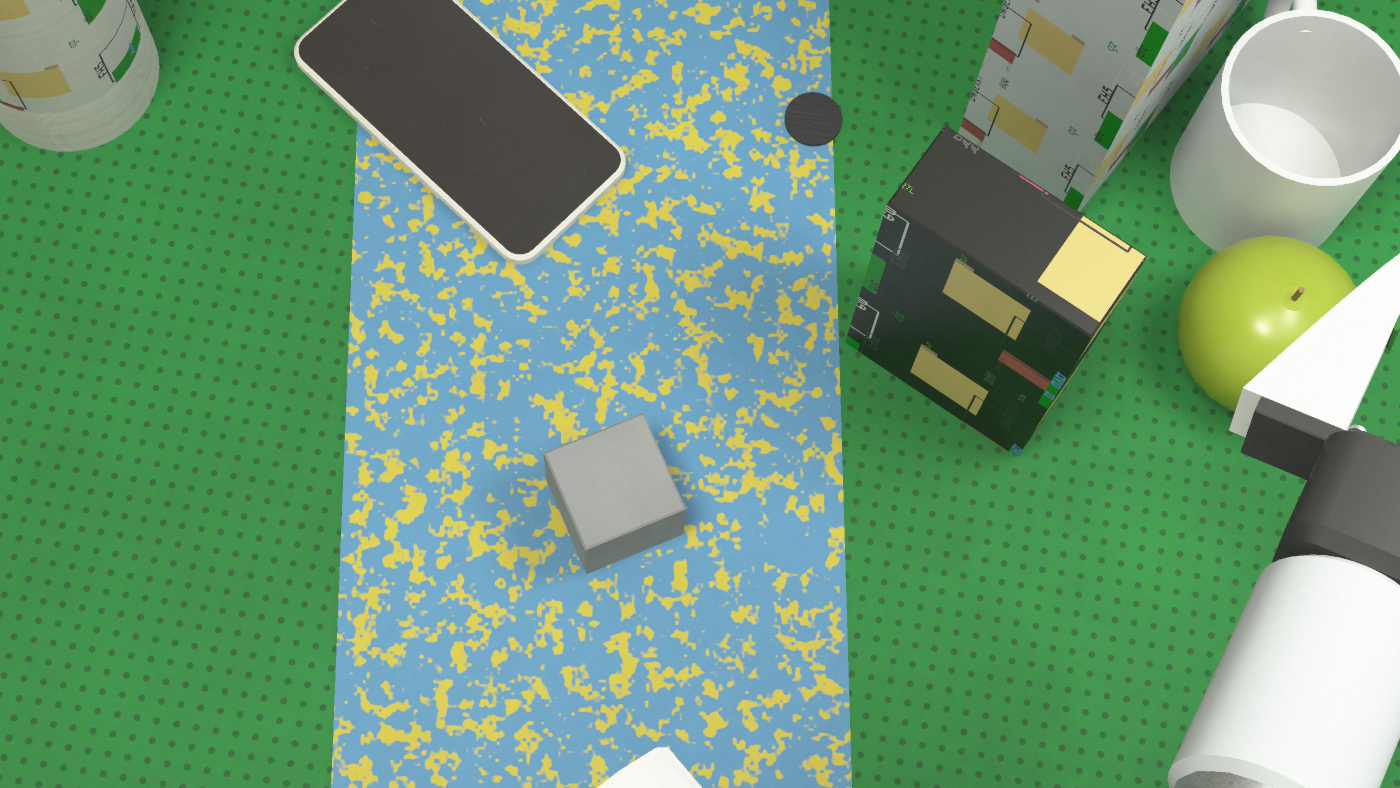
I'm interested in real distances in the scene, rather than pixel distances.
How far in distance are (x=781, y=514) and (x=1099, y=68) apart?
225 mm

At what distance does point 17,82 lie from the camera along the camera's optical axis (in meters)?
0.915

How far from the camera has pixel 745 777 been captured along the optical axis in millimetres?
910

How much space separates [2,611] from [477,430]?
0.206 m

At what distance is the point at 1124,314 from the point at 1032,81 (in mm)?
124

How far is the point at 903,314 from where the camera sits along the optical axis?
0.899 meters

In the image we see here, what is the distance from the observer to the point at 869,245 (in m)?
0.982

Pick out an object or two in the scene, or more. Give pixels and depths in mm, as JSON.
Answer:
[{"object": "coin", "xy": [813, 119], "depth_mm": 996}, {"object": "cube", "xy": [615, 493], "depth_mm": 899}]

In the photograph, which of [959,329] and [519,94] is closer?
[959,329]

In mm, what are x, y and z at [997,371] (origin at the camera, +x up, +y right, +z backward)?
(9, 117, -888)

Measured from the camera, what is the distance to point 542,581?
0.932 metres

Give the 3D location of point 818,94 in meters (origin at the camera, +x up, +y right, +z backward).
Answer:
(0.132, 0.052, -1.000)

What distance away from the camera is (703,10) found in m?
1.012

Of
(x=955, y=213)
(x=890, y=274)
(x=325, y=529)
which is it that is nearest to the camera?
(x=955, y=213)

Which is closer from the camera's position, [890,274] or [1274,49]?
[890,274]

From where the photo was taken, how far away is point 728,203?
985mm

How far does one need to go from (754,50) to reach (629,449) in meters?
0.209

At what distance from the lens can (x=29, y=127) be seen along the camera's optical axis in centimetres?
96.1
